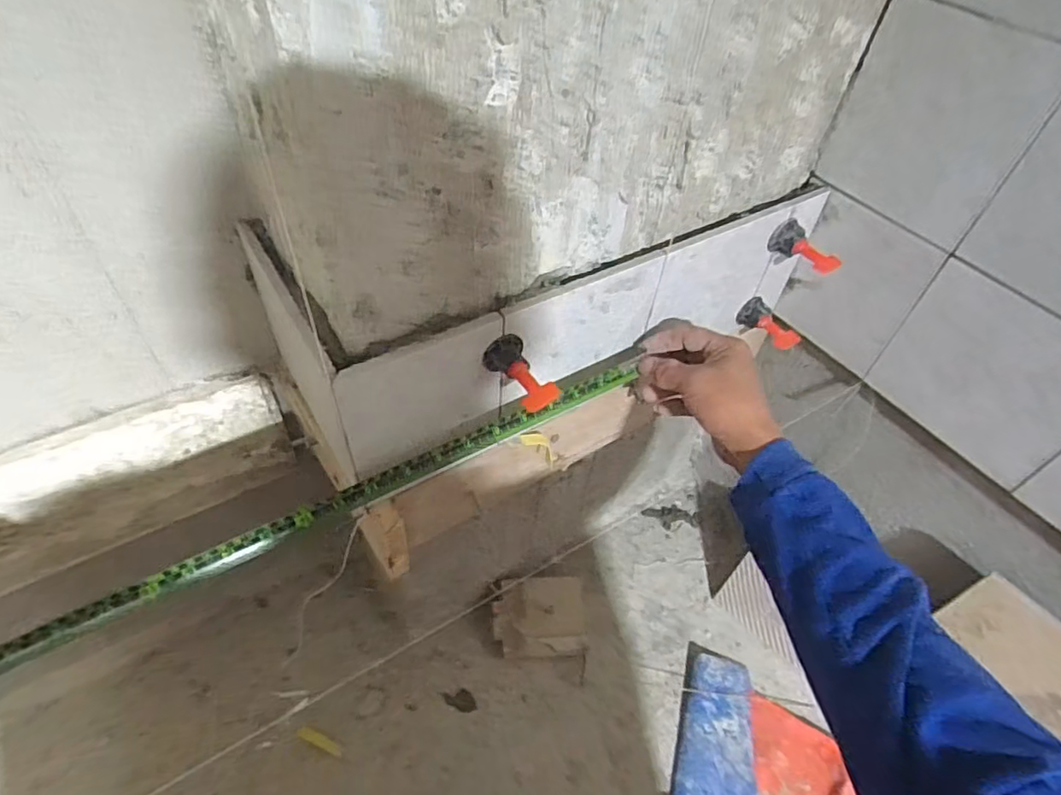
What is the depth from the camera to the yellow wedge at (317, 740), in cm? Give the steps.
Opposite edges: (298, 730), (342, 754)
Actual span parallel to the image plane: about 5.8 cm
Span in pixels = sqrt((342 - 298)^2 + (754 - 730)^2) = 50 px
Focal length: about 600 px
Distance from the camera = focal length * actual span / span in pixels = 600 * 5.8 / 50 = 69.6 cm
